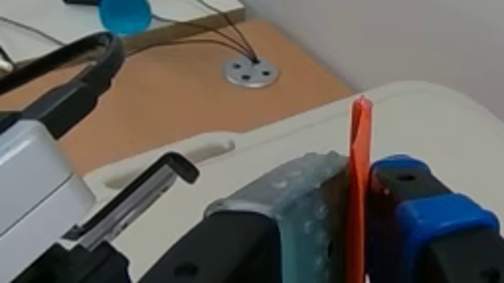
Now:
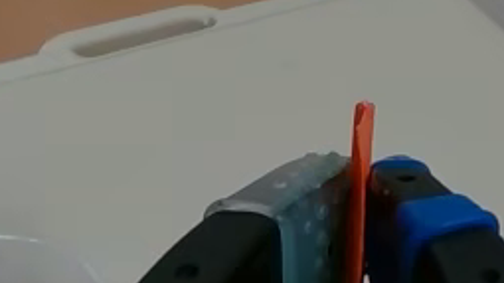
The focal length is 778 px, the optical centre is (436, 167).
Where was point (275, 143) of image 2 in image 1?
hidden
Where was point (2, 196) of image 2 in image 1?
out of view
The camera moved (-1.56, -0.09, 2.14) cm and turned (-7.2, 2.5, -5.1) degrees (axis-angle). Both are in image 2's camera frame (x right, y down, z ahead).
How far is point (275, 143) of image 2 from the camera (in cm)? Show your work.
Same point in image 1: hidden, so can't triangulate
Estimated depth ≈ 50.5 cm
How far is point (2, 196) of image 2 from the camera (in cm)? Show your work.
Same point in image 1: out of view, so can't triangulate
Estimated depth ≈ 42.4 cm
